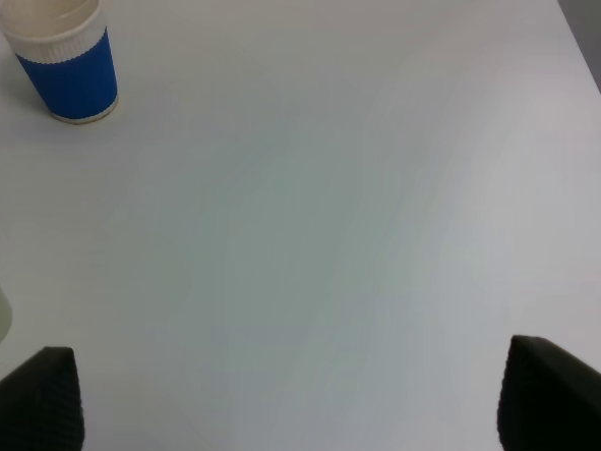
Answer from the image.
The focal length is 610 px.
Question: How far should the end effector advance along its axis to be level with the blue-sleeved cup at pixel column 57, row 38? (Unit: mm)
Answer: roughly 335 mm

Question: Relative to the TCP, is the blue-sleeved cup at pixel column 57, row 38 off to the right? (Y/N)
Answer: N

